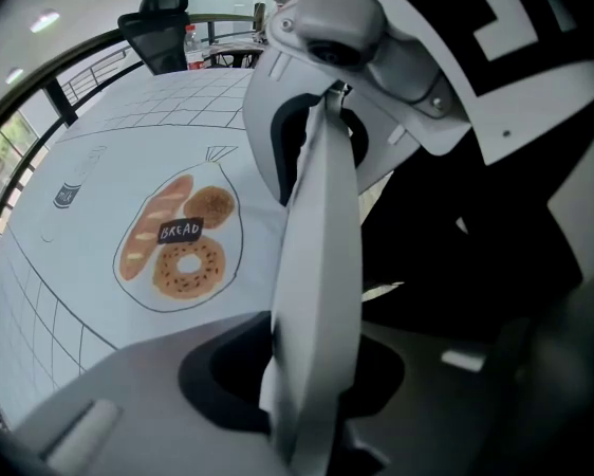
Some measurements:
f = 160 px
Q: what depth is the surface at (148, 161) at
Use centimeters.
A: 15.2 cm
Q: what depth is the surface at (158, 227) at
Use centimeters.
A: 12.6 cm
Q: what depth is the surface at (349, 288) at
Use centimeters.
A: 7.2 cm
Q: what depth is the surface at (265, 207) at
Use centimeters.
A: 15.8 cm
Q: what depth is the surface at (260, 264) at
Use centimeters.
A: 13.6 cm
Q: what depth is the surface at (218, 254) at
Use centimeters.
A: 13.1 cm
Q: dist the surface at (260, 264) to the surface at (264, 224) in centimeters?
A: 3.9 cm
Q: If you stretched a string from the surface at (349, 288) straight to the surface at (148, 161), how long would it be in centimeters?
A: 26.9 cm
